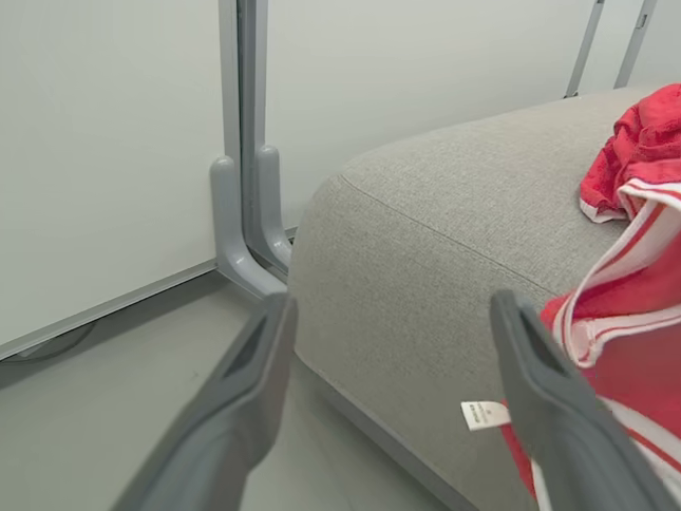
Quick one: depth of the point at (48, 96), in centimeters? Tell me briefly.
The point at (48, 96) sits about 57.0 centimetres away.
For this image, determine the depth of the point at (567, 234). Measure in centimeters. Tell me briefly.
The point at (567, 234) sits about 39.2 centimetres away.
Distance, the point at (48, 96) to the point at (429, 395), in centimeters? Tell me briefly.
Looks like 49.0 centimetres.
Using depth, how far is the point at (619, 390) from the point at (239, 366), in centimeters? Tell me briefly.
approx 20.8 centimetres
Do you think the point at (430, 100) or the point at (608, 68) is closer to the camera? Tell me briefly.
The point at (430, 100), by the look of it.
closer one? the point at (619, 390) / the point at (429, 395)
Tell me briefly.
Pretty sure it's the point at (619, 390).
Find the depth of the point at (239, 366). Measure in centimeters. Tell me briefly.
I'd say 9.1 centimetres.
